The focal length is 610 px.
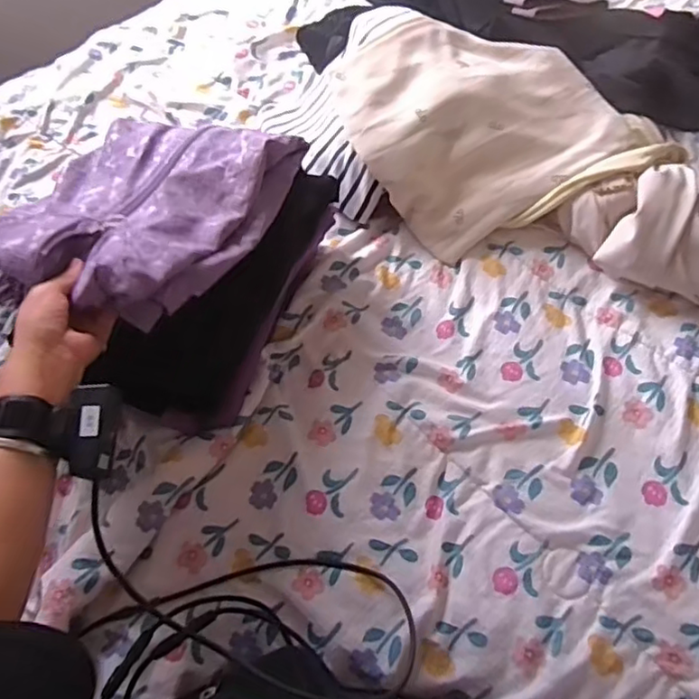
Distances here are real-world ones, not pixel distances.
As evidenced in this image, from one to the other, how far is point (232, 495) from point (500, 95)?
0.590 metres

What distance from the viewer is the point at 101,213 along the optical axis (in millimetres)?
629

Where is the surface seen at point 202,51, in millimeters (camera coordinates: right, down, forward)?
(-250, -509, 1034)

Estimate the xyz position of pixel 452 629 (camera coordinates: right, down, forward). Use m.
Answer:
(0.096, 0.262, 0.578)

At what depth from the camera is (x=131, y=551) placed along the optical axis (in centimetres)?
60.6

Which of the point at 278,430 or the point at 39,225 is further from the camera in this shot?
the point at 278,430

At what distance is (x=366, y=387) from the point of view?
69.9 cm

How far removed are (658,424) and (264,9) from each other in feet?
3.121

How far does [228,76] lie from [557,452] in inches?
30.29

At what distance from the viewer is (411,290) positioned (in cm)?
76.6

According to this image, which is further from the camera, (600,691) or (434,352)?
(434,352)

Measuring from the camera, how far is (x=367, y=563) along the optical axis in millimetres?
607

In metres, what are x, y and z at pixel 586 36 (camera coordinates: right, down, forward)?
(0.364, -0.480, 0.913)

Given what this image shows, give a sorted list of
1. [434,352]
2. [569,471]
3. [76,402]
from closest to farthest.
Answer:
[76,402], [569,471], [434,352]

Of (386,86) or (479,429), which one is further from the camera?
(386,86)

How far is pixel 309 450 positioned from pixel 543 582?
0.266m

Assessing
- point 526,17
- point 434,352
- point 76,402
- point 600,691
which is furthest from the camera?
point 526,17

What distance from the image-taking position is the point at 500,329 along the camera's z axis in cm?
71.3

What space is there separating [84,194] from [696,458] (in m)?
0.695

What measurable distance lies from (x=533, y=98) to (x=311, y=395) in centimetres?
48.2

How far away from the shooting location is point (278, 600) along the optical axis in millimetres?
602

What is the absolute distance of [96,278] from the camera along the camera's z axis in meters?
0.512

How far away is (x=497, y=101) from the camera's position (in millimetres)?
770
